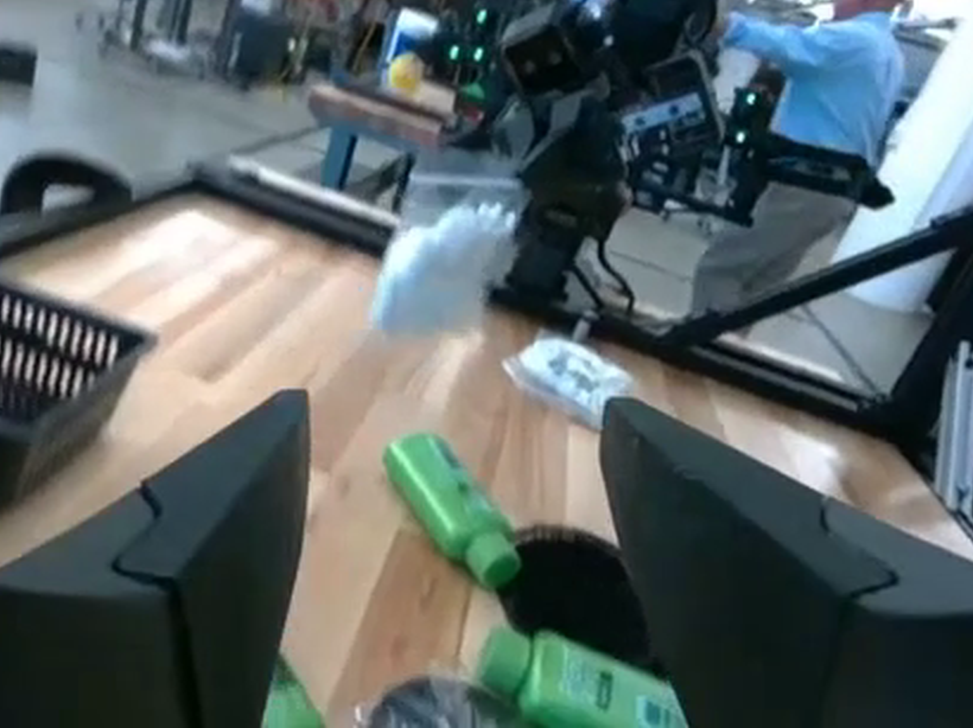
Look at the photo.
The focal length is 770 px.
If every pixel's x were replaced by width minus x, which side would the black basket located at 10,359 land on, left or right?
=> Right
Which way should the camera pan to bring the black basket located at 10,359 to the centre of the view, left or right?
=> Left
